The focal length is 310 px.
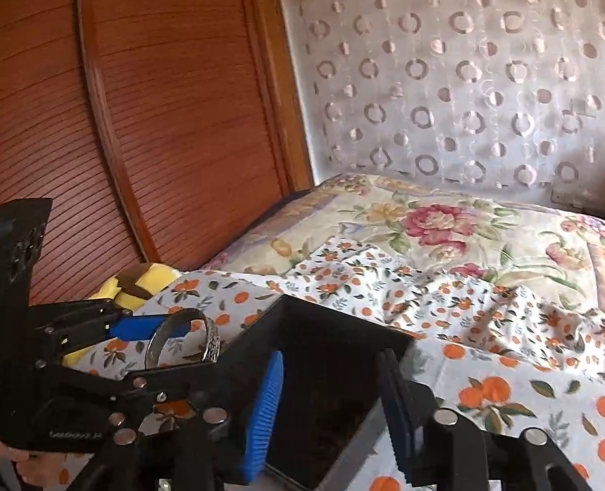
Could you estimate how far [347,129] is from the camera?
6.827 feet

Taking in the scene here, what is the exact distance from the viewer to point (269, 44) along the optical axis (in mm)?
1161

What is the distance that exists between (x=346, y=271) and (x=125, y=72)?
0.877m

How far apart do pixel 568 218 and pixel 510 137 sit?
33.85 inches

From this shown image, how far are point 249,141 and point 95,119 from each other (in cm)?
63.1

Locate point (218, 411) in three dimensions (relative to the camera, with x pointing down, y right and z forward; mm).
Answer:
(46, -25, 76)

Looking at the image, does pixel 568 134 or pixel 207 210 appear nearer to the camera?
pixel 207 210

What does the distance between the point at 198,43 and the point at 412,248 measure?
1.031 m

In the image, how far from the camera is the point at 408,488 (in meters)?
0.146

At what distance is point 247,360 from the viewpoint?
0.789 ft

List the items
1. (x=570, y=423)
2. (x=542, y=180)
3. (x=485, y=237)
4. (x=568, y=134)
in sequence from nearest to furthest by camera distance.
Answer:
1. (x=570, y=423)
2. (x=485, y=237)
3. (x=568, y=134)
4. (x=542, y=180)

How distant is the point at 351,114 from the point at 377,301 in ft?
5.603

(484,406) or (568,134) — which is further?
(568,134)

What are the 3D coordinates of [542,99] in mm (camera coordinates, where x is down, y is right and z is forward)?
(-891, 1311, 1206)

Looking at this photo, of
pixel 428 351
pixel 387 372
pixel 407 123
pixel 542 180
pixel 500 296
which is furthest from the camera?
pixel 407 123

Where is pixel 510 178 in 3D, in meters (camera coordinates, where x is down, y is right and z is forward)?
(-0.452, 1.261, 1.563)

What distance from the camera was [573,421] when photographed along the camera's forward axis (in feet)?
0.446

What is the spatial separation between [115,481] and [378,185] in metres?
1.360

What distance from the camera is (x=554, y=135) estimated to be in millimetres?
1257

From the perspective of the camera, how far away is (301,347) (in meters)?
0.261

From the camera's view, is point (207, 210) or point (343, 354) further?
point (207, 210)

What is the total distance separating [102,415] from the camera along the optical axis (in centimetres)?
9.7

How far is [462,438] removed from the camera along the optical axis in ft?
0.179
